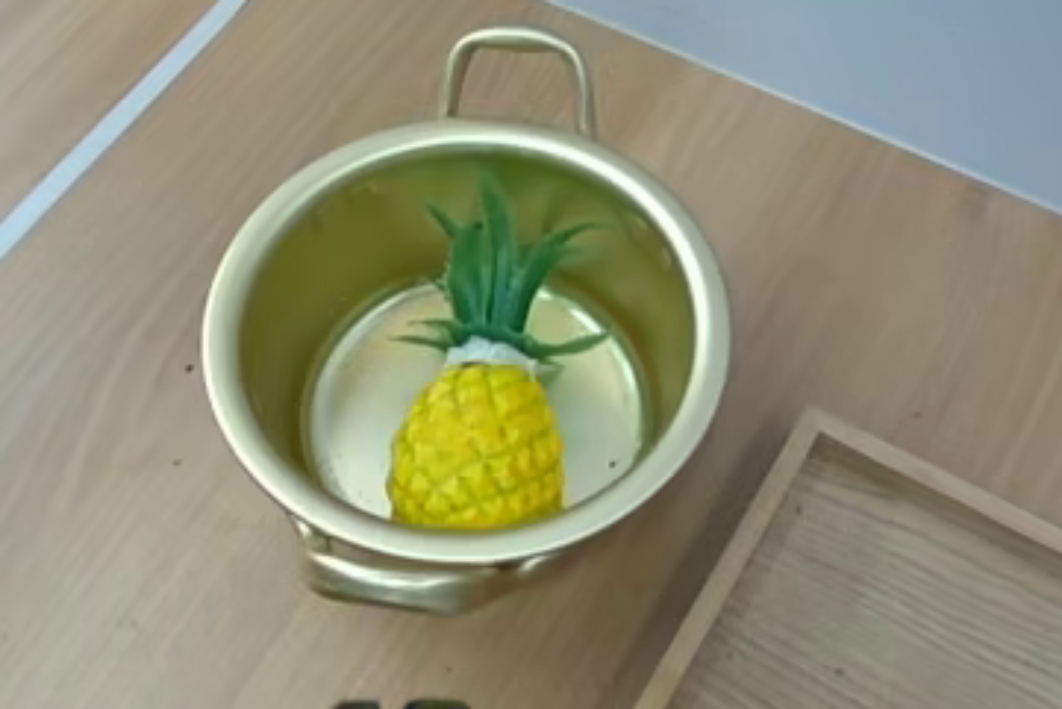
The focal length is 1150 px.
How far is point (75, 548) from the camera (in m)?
0.405
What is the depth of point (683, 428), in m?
0.342
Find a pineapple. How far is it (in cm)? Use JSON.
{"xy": [475, 445], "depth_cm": 35.4}
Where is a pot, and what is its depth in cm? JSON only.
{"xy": [313, 383], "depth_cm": 42.1}
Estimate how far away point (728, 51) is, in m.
0.495
